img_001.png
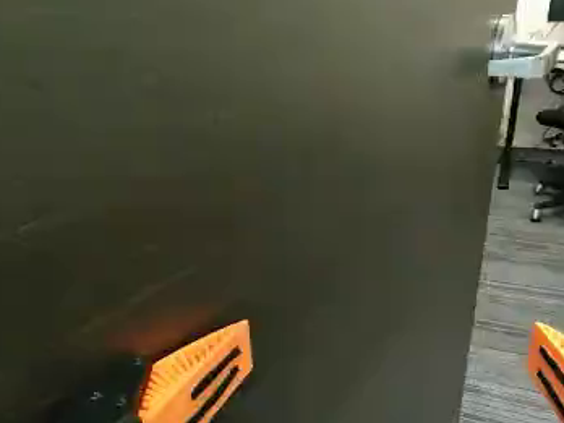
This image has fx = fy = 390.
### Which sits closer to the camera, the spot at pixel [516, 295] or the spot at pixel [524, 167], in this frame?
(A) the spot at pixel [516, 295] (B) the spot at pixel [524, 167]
A

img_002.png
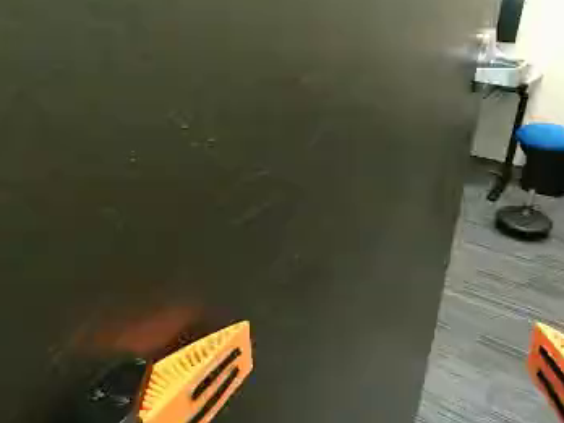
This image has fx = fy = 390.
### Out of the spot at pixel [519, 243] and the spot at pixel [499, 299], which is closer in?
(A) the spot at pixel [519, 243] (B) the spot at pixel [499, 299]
B

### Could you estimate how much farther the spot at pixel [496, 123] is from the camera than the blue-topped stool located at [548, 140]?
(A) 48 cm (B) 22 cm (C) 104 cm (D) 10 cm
C

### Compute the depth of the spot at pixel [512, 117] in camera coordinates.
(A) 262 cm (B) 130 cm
A

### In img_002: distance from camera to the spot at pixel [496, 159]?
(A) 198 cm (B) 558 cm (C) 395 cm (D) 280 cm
D

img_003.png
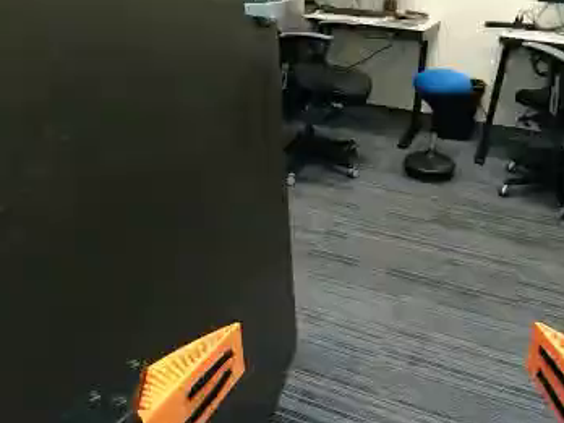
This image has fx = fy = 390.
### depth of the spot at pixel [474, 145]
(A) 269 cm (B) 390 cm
A

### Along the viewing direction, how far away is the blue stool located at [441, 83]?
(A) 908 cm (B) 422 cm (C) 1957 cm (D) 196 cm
D

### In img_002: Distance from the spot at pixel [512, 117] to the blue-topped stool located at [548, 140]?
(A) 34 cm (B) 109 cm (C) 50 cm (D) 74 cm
B

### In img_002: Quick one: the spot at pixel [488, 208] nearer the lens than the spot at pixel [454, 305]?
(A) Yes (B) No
B

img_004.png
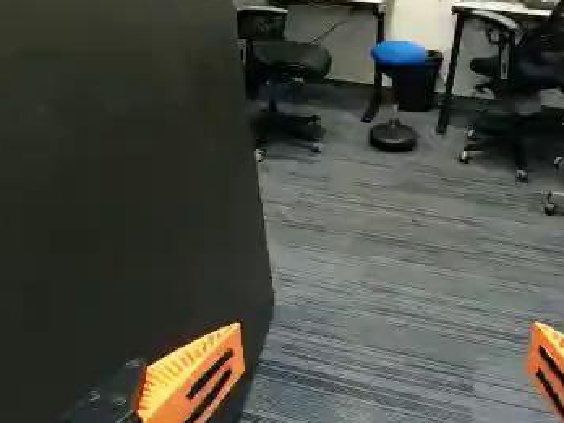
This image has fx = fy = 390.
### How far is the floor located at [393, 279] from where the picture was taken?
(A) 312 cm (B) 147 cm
B

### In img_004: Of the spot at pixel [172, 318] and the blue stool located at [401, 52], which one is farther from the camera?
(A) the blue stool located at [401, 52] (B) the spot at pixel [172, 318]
A

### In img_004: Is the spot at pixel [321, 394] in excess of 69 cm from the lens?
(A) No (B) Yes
B

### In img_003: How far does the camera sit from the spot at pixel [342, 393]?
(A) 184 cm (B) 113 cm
B

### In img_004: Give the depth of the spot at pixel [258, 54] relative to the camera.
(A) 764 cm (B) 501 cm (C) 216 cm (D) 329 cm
C

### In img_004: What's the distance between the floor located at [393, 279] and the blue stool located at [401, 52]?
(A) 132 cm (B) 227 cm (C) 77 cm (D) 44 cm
A

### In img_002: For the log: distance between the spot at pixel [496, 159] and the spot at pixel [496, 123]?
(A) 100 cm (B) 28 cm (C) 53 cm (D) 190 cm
B

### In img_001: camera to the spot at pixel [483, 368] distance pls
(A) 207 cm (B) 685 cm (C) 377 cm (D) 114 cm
D

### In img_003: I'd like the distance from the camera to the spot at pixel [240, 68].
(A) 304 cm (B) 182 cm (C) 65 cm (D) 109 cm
C

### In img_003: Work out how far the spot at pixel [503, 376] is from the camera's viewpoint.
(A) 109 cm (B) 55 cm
A

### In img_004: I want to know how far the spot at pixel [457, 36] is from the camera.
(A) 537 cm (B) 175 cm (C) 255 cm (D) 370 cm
C

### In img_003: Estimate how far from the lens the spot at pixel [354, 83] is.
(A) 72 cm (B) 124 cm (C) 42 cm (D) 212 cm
D

